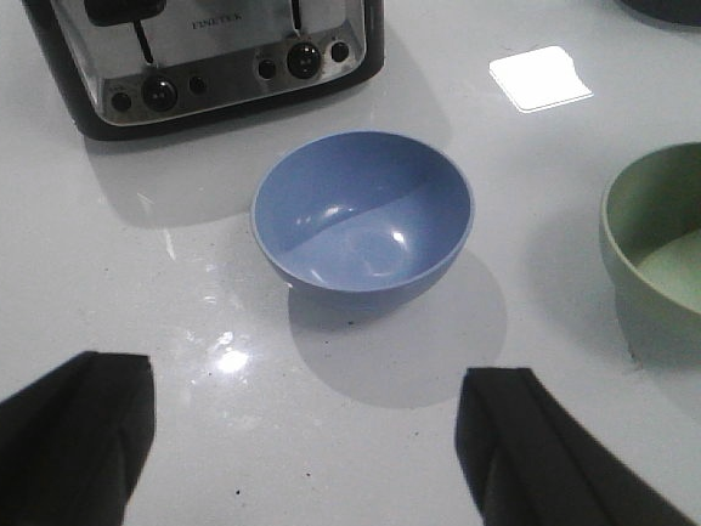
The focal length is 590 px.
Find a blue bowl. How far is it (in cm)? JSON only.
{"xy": [361, 219], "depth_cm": 42.1}
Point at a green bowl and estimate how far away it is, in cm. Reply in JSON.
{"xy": [657, 236], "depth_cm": 37.8}
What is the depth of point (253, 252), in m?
0.422
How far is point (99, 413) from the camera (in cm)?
9.2
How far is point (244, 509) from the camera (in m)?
0.312
